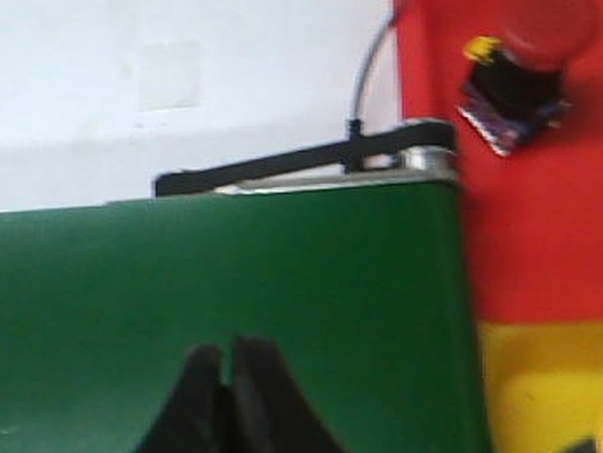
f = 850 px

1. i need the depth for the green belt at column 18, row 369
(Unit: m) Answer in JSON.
{"answer_m": 0.281}
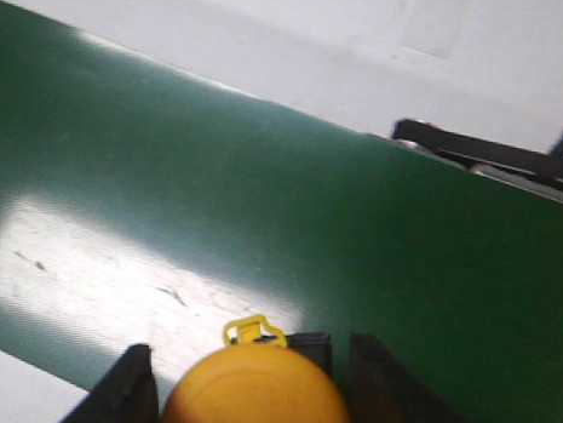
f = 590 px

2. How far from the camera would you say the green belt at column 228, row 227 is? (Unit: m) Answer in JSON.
{"answer_m": 0.261}
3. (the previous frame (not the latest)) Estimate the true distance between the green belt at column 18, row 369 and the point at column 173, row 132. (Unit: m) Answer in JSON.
{"answer_m": 0.153}
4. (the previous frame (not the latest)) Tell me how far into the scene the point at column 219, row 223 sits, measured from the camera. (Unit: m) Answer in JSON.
{"answer_m": 0.298}
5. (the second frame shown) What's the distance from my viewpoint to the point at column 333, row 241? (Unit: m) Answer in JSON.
{"answer_m": 0.258}
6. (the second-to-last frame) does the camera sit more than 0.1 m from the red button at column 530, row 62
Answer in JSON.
{"answer": true}
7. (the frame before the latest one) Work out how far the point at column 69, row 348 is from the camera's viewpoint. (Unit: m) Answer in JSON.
{"answer_m": 0.283}
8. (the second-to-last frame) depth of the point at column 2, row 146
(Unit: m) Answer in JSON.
{"answer_m": 0.399}
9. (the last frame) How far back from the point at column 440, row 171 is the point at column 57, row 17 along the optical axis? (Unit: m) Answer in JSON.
{"answer_m": 0.100}
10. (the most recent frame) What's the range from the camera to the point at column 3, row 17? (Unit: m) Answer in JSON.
{"answer_m": 0.286}
